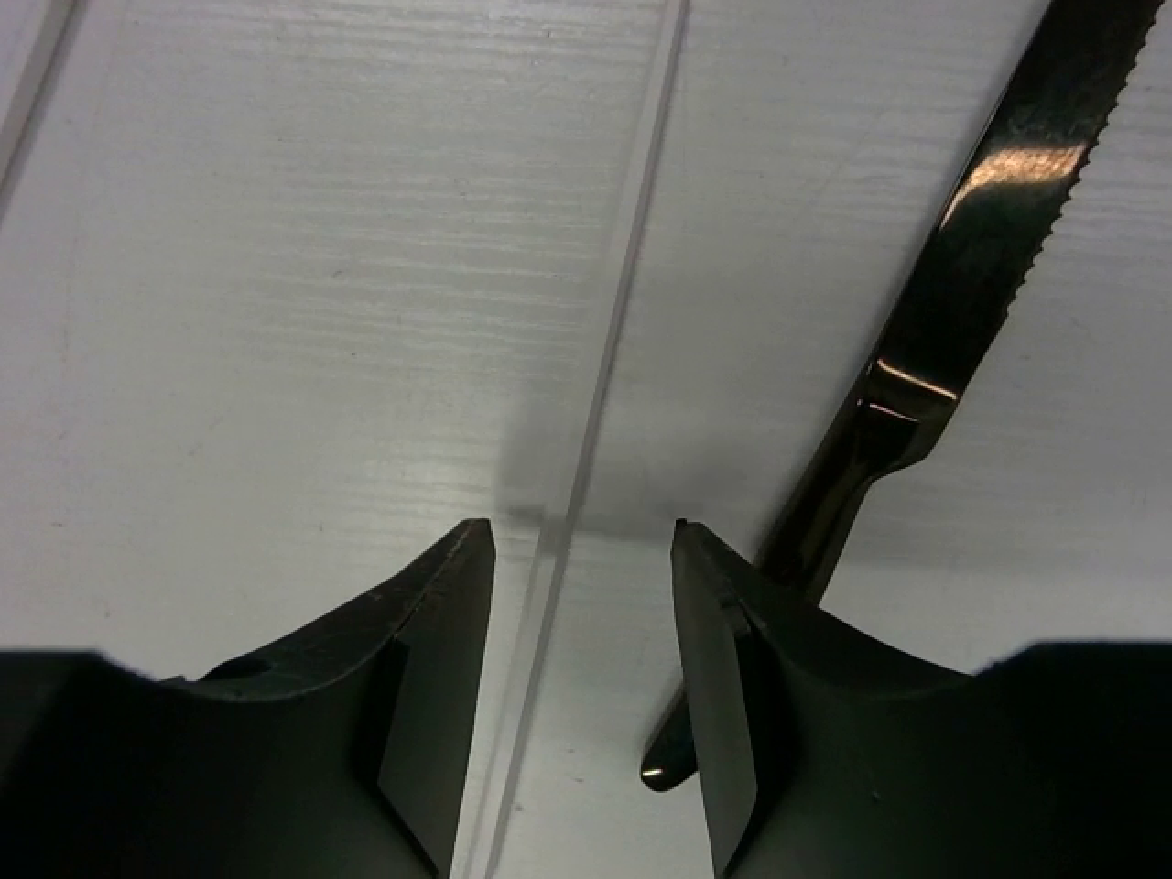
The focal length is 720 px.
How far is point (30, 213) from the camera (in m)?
0.147
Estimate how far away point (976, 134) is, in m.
0.122
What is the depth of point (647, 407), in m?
0.146
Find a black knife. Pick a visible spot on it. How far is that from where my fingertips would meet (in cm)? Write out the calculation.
Where the fingertips would meet: at (579, 537), depth ≈ 14.9 cm
Black knife: at (1035, 145), depth ≈ 12.0 cm
Forward = object depth - fingertip depth = 12.0 - 14.9 = -2.9 cm
Right of the fingertips ≈ 7.7 cm
Down from the fingertips ≈ -7.0 cm
Distance = √(forward² + right² + down²) = √((-2.9)² + 7.7² + (-7.0)²) = 10.8 cm
